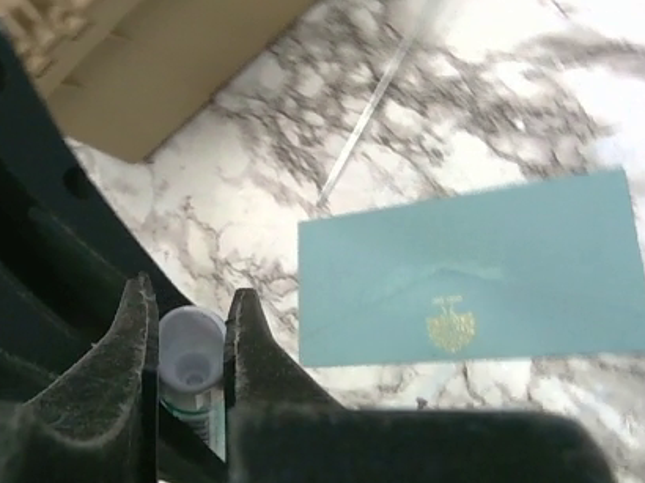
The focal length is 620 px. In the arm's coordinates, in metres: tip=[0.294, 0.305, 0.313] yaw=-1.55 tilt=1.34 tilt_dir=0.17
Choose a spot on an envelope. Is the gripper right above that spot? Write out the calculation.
Envelope: at (523, 269)
Spot straight below the gripper: (480, 418)
Error right in the image ≈ 0.042 m
Error up in the image ≈ 0.086 m
Image right, in the arm's axes = (cos(yaw), sin(yaw)) = (cos(-1.55), sin(-1.55)) = (0.021, -1.000)
Image up, in the arm's axes = (-sin(yaw), cos(yaw)) = (1.000, 0.021)
Move = error right × image right + error up × image up = 0.042 × (0.021, -1.000) + 0.086 × (1.000, 0.021) = (0.087, -0.040) m
Goal = tip + move = (0.294, 0.305) + (0.087, -0.040) = (0.381, 0.265) m
Length of the move = √(0.087² + (-0.040)²) = 0.096 m
Lined up (within 0.02 m)? 0.096 ≥ 0.02, so no
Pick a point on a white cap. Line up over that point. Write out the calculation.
White cap: at (191, 332)
Spot straight below the gripper: (480, 418)
Error right in the image ≈ 0.004 m
Error up in the image ≈ -0.011 m (measured in the arm's xy plane; from this camera angle, the point appears above the landing spot)
Image right, in the arm's axes = (cos(yaw), sin(yaw)) = (cos(-1.55), sin(-1.55)) = (0.021, -1.000)
Image up, in the arm's axes = (-sin(yaw), cos(yaw)) = (1.000, 0.021)
Move = error right × image right + error up × image up = 0.004 × (0.021, -1.000) + (-0.011) × (1.000, 0.021) = (-0.011, -0.004) m
Goal = tip + move = (0.294, 0.305) + (-0.011, -0.004) = (0.283, 0.301) m
Length of the move = √((-0.011)² + (-0.004)²) = 0.012 m
Already lined up (within 0.02 m)? 0.012 < 0.02, so yes
